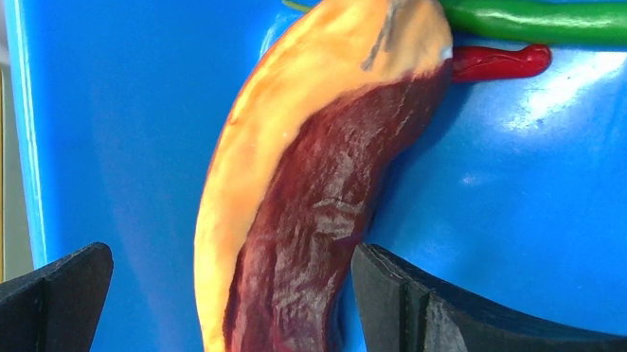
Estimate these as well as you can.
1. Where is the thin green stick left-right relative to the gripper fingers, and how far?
Right 11.5 cm
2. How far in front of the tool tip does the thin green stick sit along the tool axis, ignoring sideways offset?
5.7 cm
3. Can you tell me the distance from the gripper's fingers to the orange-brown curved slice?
4.8 cm
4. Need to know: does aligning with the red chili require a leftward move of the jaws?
No
